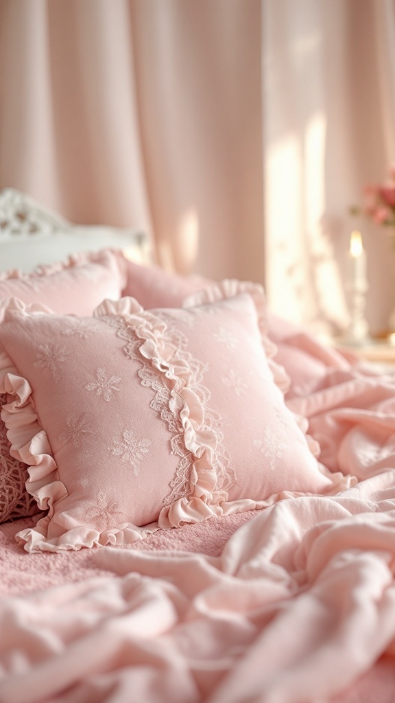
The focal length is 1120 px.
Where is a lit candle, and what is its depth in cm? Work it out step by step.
Location: (358, 259)
Edges: (355, 230), (360, 287)
Apparent size = √((360 − 355)² + (287 − 230)²) = 57 px
True size ≈ 15.3 cm
Distance = focal length × true size ÷ apparent size = 1120 × 15.3 ÷ 57 = 300.6 cm
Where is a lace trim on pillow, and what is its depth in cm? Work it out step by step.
Location: (175, 404)
Edges: (122, 317), (221, 498)
Apparent size = √((221 − 122)² + (498 − 317)²) = 206 px
True size ≈ 35.4 cm
Distance = focal length × true size ÷ apparent size = 1120 × 35.4 ÷ 206 = 192.5 cm
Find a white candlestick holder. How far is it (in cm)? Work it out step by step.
Location: (358, 314)
Edges: (356, 345), (358, 281)
Apparent size = √((358 − 356)² + (345 − 281)²) = 64 px
True size ≈ 17.8 cm
Distance = focal length × true size ÷ apparent size = 1120 × 17.8 ÷ 64 = 311.5 cm
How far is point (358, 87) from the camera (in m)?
3.10
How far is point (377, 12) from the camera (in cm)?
299.5
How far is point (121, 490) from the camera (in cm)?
183.4
